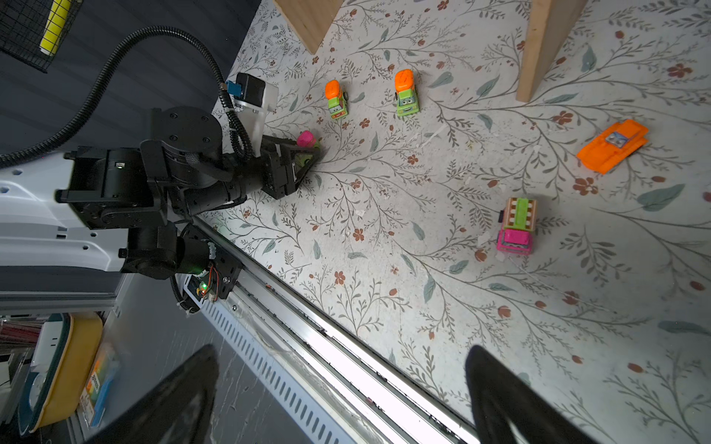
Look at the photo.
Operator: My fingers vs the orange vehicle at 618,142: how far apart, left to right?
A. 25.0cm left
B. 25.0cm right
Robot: B. 25.0cm right
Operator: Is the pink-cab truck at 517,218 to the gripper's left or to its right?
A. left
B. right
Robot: B. right
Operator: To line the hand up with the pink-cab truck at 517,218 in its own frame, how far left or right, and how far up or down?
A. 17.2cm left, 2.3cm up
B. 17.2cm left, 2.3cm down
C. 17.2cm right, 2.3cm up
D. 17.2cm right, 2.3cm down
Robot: D. 17.2cm right, 2.3cm down
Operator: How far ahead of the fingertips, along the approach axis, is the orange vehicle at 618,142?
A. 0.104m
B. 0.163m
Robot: B. 0.163m
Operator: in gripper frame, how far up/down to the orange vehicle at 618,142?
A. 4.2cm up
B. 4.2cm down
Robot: A. 4.2cm up
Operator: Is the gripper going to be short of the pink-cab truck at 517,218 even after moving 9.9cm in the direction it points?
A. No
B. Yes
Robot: B. Yes
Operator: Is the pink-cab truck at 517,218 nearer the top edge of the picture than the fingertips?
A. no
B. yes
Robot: B. yes
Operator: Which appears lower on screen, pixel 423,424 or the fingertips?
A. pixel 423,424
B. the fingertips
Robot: A. pixel 423,424
